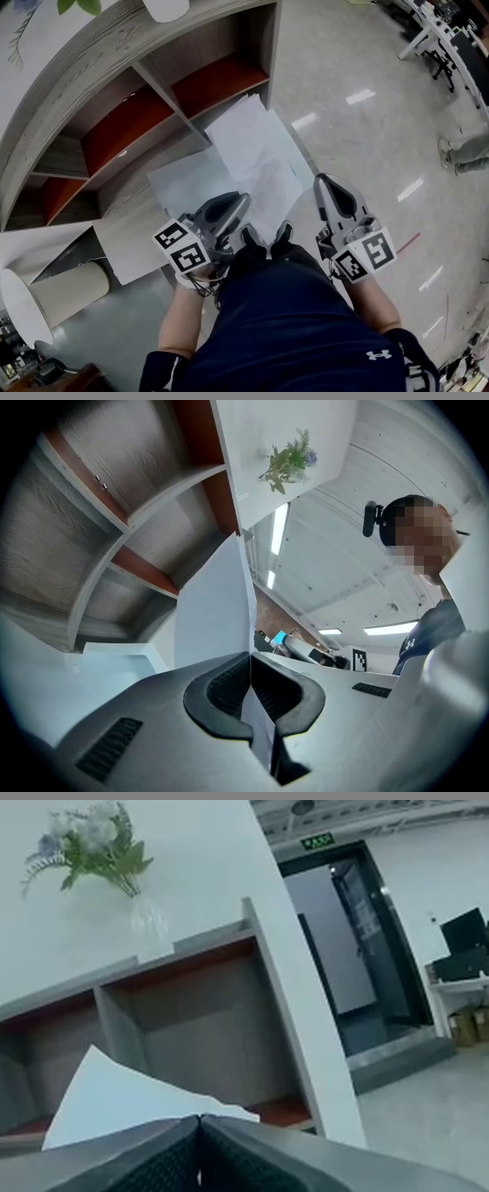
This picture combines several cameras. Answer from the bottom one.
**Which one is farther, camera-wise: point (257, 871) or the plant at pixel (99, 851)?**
Point (257, 871)

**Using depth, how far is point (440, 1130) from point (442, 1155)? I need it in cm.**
27 centimeters

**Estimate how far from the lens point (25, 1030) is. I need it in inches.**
20 inches

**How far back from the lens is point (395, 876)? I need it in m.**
3.23 meters

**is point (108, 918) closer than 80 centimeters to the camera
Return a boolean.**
True

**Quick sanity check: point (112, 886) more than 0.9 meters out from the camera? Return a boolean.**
False

